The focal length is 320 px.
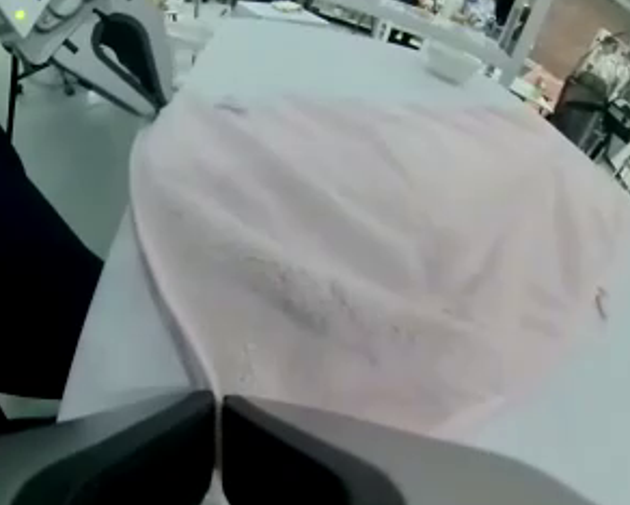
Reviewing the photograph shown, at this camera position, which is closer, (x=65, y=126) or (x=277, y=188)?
(x=277, y=188)

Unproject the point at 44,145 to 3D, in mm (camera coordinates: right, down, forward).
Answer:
(-1272, -517, 1149)

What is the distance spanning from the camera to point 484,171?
0.32m

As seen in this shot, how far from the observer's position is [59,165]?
1117 mm

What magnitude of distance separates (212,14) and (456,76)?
8.090 ft

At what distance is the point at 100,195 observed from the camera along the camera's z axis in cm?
110.8

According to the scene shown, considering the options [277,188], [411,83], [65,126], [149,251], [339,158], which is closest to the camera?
[149,251]

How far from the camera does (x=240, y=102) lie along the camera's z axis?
28.9 centimetres

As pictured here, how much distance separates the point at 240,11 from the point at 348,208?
9.578 ft

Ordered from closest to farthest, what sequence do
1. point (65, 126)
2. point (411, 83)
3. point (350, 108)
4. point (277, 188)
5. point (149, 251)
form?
point (149, 251) → point (277, 188) → point (350, 108) → point (411, 83) → point (65, 126)

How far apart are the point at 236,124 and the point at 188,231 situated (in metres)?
0.13

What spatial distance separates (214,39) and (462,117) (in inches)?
14.74

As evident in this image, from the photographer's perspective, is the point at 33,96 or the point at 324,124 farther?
the point at 33,96

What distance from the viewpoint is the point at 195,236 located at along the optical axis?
0.563ft

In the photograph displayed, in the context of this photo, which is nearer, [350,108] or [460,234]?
[460,234]

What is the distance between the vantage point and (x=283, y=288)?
16.9 cm

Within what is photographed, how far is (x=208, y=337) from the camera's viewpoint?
5.48 inches

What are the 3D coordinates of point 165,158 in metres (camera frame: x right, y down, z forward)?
(-0.103, -0.067, 0.206)

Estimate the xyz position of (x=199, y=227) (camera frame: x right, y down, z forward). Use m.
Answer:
(-0.065, -0.014, 0.176)

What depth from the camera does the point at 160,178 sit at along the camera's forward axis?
192mm

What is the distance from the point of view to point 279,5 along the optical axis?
2388mm

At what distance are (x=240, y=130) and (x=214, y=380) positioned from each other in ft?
0.66

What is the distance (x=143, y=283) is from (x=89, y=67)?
0.19 m
